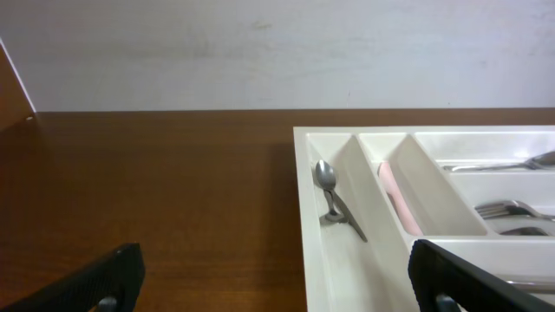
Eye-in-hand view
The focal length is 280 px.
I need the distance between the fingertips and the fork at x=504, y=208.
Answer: approx. 35 cm
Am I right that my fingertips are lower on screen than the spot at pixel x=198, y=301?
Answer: no
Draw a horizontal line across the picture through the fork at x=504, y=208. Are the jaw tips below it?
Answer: yes
